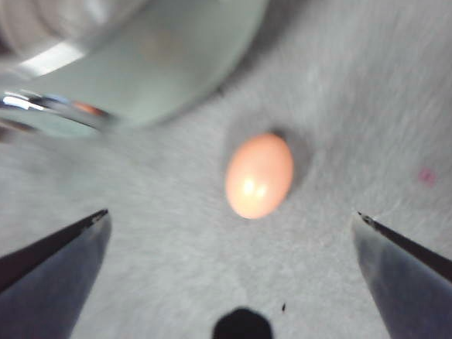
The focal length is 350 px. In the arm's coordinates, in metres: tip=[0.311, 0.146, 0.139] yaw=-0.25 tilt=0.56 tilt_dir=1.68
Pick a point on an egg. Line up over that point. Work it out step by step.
Egg: at (259, 175)
Going straight down, the gripper lands at: (270, 213)
Offset right in the picture ≈ -0.005 m
Offset up in the picture ≈ 0.025 m
Picture right, in the arm's axes = (cos(yaw), sin(yaw)) = (cos(-0.25), sin(-0.25)) = (0.969, -0.247)
Picture up, in the arm's axes = (-sin(yaw), cos(yaw)) = (0.247, 0.969)
Move = offset right × picture right + offset up × picture up = -0.005 × (0.969, -0.247) + 0.025 × (0.247, 0.969) = (0.001, 0.025) m
Goal = tip + move = (0.311, 0.146) + (0.001, 0.025) = (0.312, 0.171) m
Length of the move = √(0.001² + 0.025²) = 0.025 m
Lined up already (within 0.02 m)? 0.025 ≥ 0.02, so no
